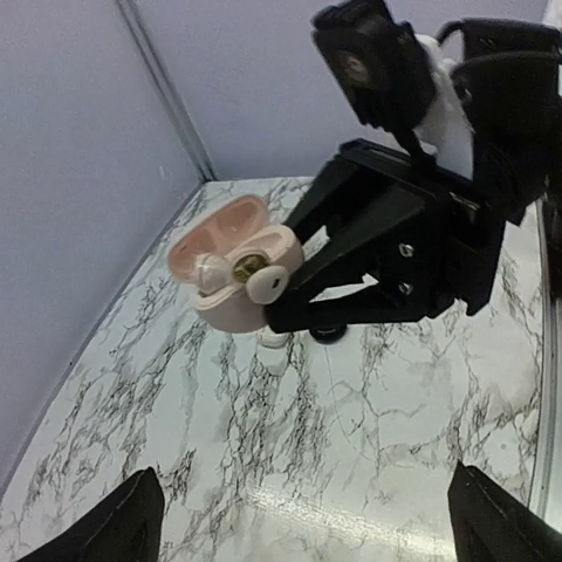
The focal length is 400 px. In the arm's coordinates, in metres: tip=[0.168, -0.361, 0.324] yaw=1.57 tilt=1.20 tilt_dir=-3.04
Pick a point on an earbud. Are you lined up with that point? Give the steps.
Earbud: at (267, 283)
Going straight down, the gripper lands at: (389, 559)
Error right in the picture ~ -0.014 m
Error up in the picture ~ 0.079 m
Picture right, in the arm's axes = (cos(yaw), sin(yaw)) = (cos(1.57), sin(1.57)) = (0.001, 1.000)
Picture up, in the arm's axes = (-sin(yaw), cos(yaw)) = (-1.000, 0.001)
Move = error right * picture right + error up * picture up = -0.014 * (0.001, 1.000) + 0.079 * (-1.000, 0.001) = (-0.079, -0.014) m
Goal = tip + move = (0.168, -0.361) + (-0.079, -0.014) = (0.089, -0.375) m
Length of the move = sqrt((-0.079)**2 + (-0.014)**2) = 0.080 m
Lined up (within 0.02 m)? 0.080 >= 0.02, so no
